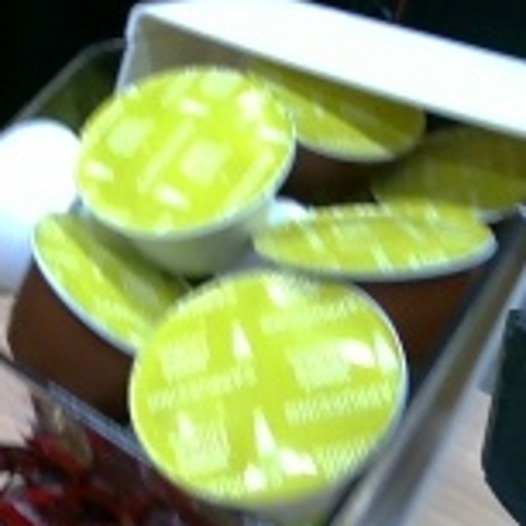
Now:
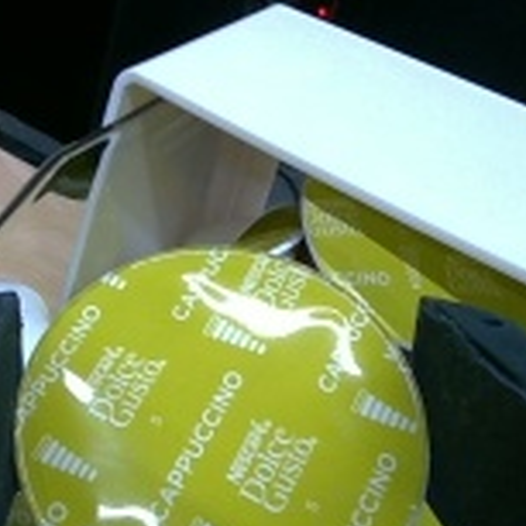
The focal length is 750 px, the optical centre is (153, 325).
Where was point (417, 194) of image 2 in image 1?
[318, 58]
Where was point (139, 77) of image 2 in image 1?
[148, 13]
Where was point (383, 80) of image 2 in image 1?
[313, 19]
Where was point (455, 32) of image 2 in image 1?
hidden
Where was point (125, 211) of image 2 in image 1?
hidden
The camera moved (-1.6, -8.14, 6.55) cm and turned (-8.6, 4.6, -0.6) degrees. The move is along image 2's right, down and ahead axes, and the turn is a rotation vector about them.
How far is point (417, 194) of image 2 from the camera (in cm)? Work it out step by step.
Same point in image 1: (318, 58)
Lens distortion: small
Corrected for the turn = (318, 58) rotated by (8.6, -4.6, 0.6) degrees = (268, -70)
Disparity in y = -70 - 194 = -264 px
Pixels from centre = -70 - 325 = -395 px
Depth = (focal length × move down - pixels from centre × move ahead) / disparity = (750 × (-8.14) - (-395) × 6.55) / (-264) = (-6105 - (-2587.25)) / (-264) = -3517.75 / (-264) = 13.3 cm
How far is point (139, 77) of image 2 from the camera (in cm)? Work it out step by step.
Same point in image 1: (148, 13)
Lens distortion: small
Corrected for the turn = (148, 13) rotated by (8.6, -4.6, 0.6) degrees = (89, -131)
Disparity in y = -131 - 77 = -208 px
Pixels from centre = -131 - 325 = -456 px
Depth = (focal length × move down - pixels from centre × move ahead) / disparity = (750 × (-8.14) - (-456) × 6.55) / (-208) = (-6105 - (-2986.8)) / (-208) = -3118.2 / (-208) = 15.0 cm
